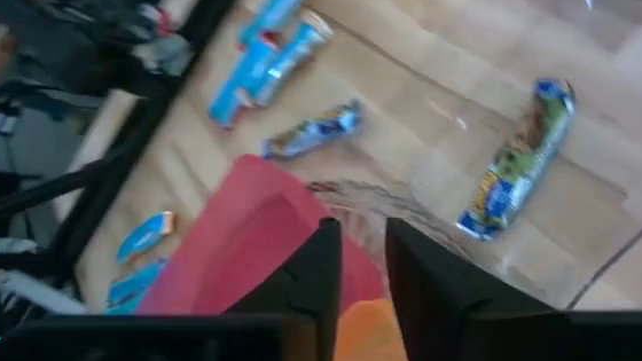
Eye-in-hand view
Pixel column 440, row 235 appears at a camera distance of 0.317 m.
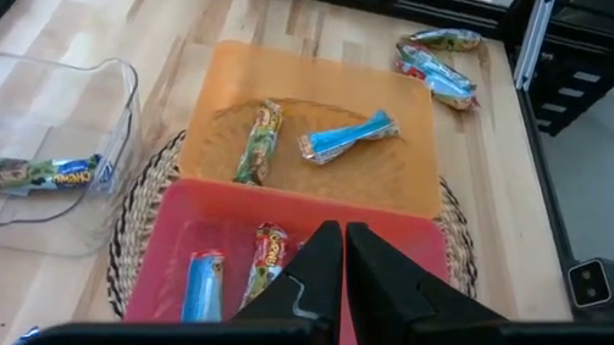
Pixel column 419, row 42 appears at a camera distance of 0.597 m.
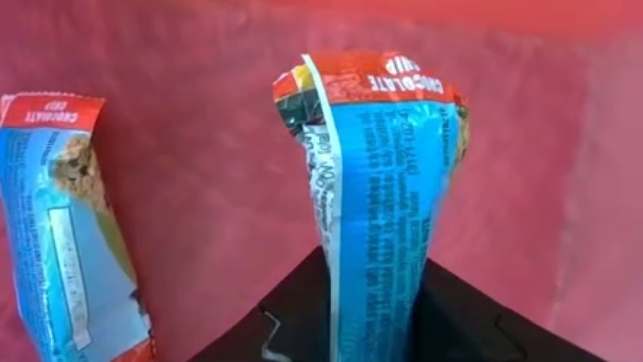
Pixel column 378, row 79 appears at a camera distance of 0.079 m.
